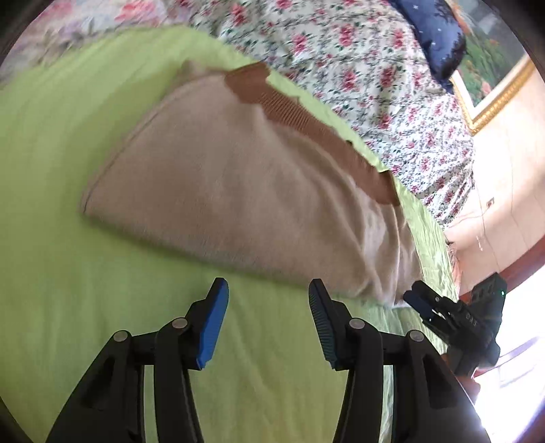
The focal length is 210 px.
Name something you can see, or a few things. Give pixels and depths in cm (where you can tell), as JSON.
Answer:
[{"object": "brown ribbed band", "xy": [306, 125]}, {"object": "dark blue pillow", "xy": [439, 37]}, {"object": "green sheet", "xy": [85, 290]}, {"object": "beige knit garment", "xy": [238, 190], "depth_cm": 16.5}]

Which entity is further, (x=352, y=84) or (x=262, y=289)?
(x=352, y=84)

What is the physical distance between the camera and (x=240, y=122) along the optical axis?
204 millimetres

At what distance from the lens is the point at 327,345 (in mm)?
74

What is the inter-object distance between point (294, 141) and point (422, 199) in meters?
0.758

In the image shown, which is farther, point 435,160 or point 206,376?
point 435,160

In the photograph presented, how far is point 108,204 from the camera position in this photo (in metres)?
0.100

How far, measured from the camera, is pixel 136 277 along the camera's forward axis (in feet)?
0.328

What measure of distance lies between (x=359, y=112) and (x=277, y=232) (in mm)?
483

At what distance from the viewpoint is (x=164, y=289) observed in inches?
4.21

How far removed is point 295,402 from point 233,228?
136 millimetres

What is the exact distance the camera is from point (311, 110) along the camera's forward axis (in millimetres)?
374

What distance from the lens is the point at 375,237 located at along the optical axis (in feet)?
0.925

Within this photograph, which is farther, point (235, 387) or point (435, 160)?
point (435, 160)

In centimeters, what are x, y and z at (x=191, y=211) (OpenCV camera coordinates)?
(-5.2, -1.2, 13.5)

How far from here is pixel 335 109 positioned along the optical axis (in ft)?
1.520

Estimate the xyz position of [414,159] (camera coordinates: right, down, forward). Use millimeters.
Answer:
(492, -239, 564)

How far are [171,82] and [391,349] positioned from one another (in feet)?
1.039
